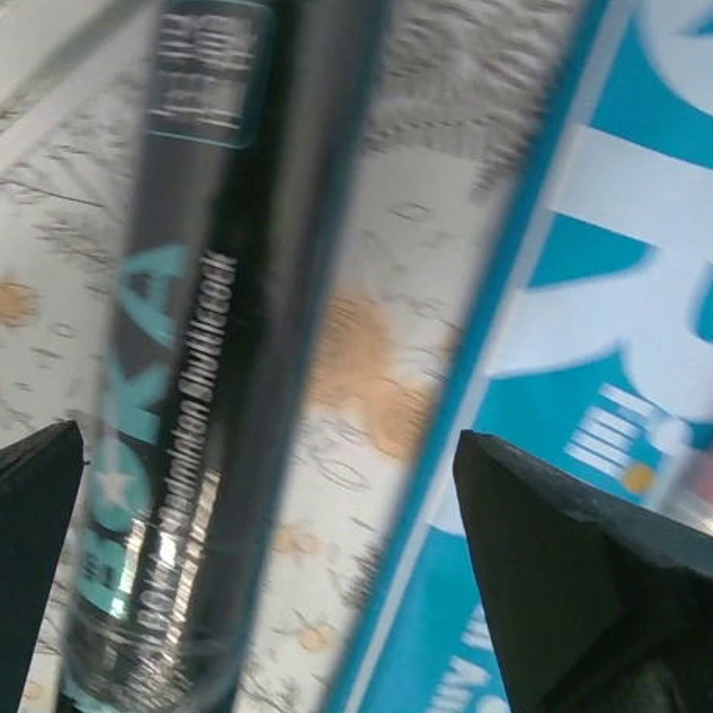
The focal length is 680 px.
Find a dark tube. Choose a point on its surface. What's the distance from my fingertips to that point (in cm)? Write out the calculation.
Where the fingertips would meet: pixel (266, 448), depth ≈ 14.9 cm
Dark tube: pixel (265, 41), depth ≈ 16.8 cm
Forward = object depth − fingertip depth = 16.8 − 14.9 = 1.9 cm
Right of the fingertips ≈ 0.0 cm
Down from the fingertips ≈ -9.9 cm
Total distance = √(forward² + right² + down²) = √(1.9² + 0.0² + (-9.9)²) = 10.1 cm
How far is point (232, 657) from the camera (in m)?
0.219
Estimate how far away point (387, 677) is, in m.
0.263
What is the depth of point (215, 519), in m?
0.198
